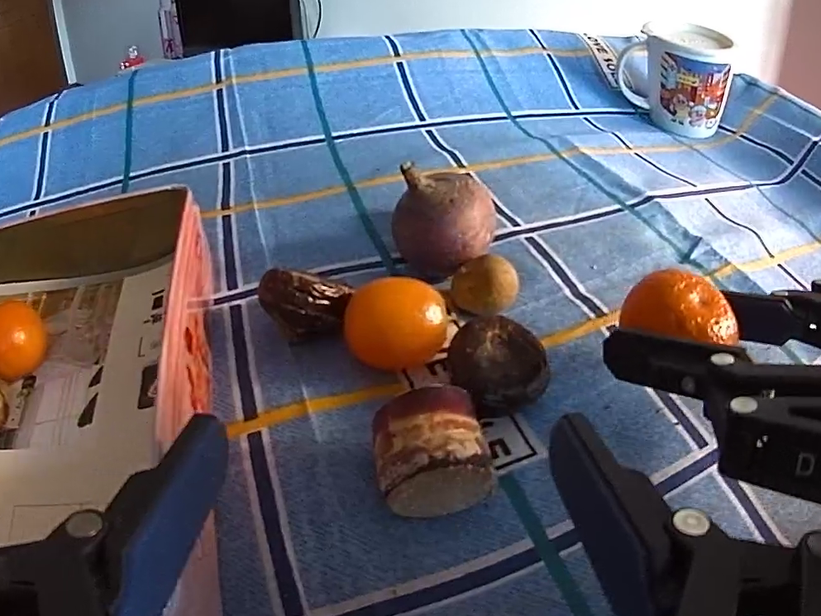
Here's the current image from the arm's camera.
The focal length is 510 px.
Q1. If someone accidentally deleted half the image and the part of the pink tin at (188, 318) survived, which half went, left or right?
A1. right

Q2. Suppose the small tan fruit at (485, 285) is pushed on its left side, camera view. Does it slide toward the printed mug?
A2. yes

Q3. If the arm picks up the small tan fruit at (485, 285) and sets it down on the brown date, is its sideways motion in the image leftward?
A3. yes

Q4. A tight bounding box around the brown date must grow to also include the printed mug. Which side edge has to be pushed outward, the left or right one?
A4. right

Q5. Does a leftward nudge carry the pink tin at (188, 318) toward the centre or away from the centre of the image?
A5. away from the centre

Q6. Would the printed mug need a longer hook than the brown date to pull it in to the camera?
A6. yes

